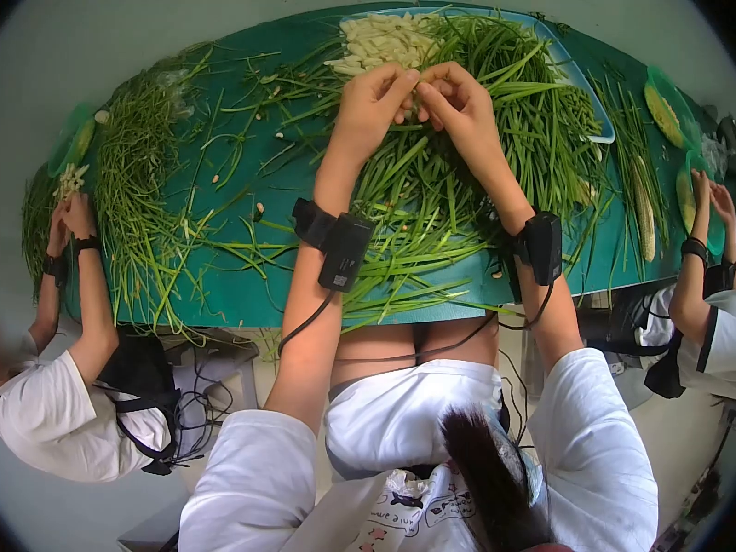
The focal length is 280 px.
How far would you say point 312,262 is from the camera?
0.905ft

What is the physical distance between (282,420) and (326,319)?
11.6 centimetres

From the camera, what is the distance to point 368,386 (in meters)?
0.450

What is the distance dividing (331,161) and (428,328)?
395mm

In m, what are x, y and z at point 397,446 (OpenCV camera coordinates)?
(0.046, 0.251, 0.360)

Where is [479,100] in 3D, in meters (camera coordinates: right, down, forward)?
(0.107, -0.164, 0.212)

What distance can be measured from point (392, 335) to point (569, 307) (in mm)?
312

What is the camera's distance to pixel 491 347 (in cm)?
46.5

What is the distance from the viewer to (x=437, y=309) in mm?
335

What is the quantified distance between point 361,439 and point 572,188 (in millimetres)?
480

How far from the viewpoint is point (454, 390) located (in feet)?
1.376

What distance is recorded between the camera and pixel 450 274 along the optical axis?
337 mm

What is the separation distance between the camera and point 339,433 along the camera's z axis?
15.92 inches

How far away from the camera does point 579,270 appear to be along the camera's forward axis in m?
0.326

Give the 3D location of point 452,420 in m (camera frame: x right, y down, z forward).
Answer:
(0.097, 0.164, 0.280)

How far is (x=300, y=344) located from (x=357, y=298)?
9.0 cm

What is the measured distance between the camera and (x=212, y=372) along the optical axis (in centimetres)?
81.3
